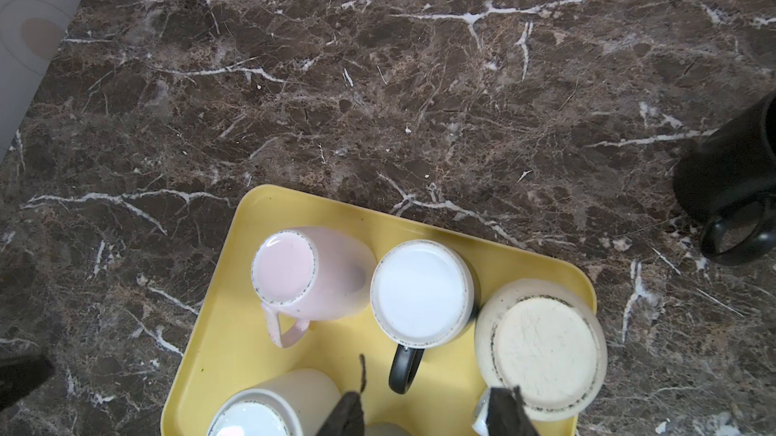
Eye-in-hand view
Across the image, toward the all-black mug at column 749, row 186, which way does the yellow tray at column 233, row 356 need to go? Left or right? right
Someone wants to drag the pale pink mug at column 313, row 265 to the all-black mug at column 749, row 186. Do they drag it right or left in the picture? right
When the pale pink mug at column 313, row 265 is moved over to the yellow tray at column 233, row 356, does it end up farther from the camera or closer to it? farther
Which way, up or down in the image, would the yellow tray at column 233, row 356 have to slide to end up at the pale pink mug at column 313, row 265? up
